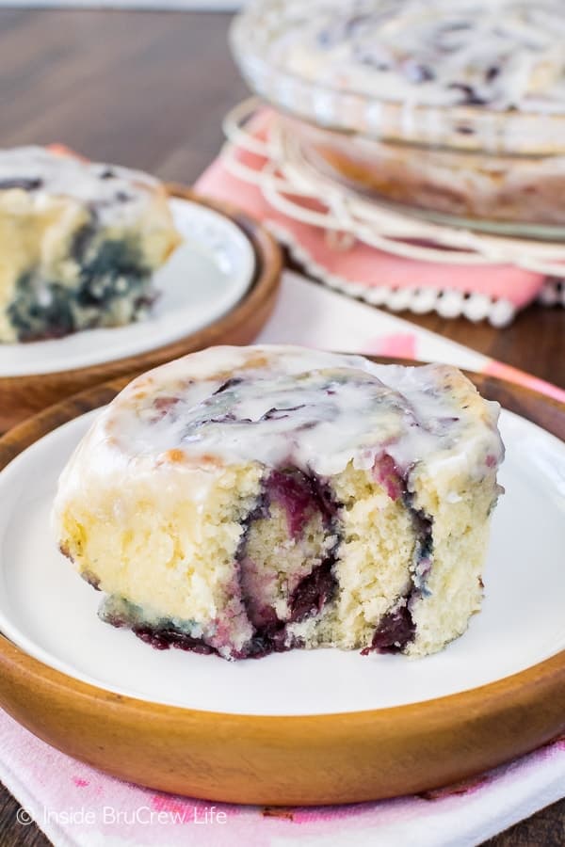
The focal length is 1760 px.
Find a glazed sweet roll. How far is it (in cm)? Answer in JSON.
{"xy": [287, 504], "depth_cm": 37.7}
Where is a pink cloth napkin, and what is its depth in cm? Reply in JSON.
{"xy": [375, 262], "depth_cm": 61.6}
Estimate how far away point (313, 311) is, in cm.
57.5
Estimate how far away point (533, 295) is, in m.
0.58
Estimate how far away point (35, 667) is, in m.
0.36
